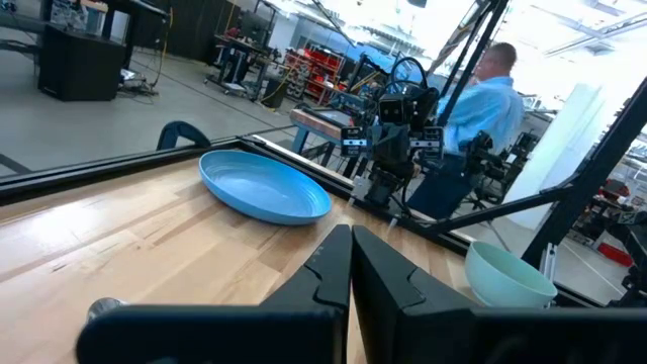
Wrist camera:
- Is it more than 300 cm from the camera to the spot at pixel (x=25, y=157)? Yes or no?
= No
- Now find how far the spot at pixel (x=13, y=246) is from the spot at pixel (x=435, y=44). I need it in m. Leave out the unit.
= 5.124
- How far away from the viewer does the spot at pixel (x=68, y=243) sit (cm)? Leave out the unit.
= 32.6
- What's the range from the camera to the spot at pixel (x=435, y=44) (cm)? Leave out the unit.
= 462.6
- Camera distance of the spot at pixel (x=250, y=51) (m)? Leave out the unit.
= 4.744
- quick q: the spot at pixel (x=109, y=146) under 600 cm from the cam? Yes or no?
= Yes
